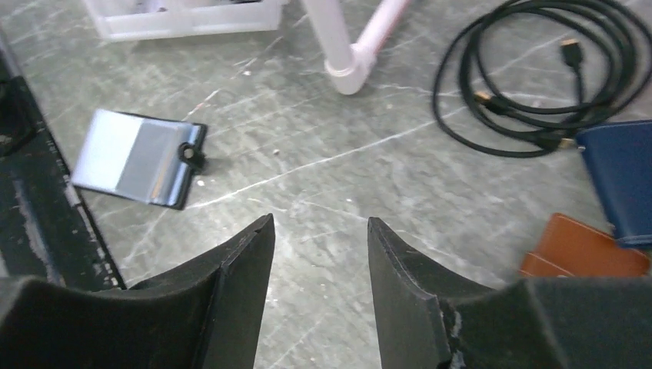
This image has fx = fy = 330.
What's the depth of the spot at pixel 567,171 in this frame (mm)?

Depth: 299 millimetres.

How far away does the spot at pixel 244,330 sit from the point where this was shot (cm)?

Roughly 10.0 centimetres.

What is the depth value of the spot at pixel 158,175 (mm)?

Depth: 371 millimetres.

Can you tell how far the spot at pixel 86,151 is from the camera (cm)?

It's 39.6 centimetres away.

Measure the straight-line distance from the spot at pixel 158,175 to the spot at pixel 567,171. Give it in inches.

Approximately 16.2 inches.

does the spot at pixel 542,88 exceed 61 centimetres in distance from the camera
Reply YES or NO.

NO

